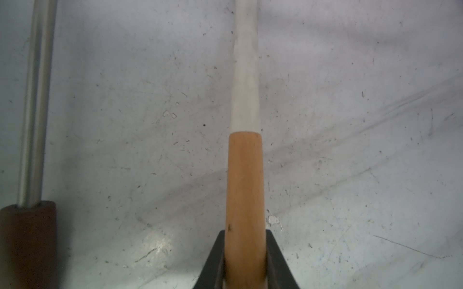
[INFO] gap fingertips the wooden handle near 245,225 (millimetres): 25
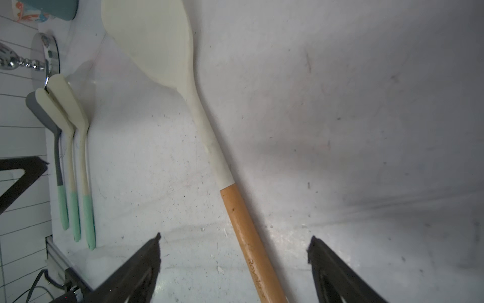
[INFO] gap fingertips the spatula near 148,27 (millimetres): 221
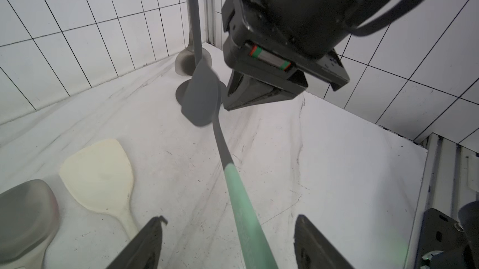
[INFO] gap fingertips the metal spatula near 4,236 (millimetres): 334
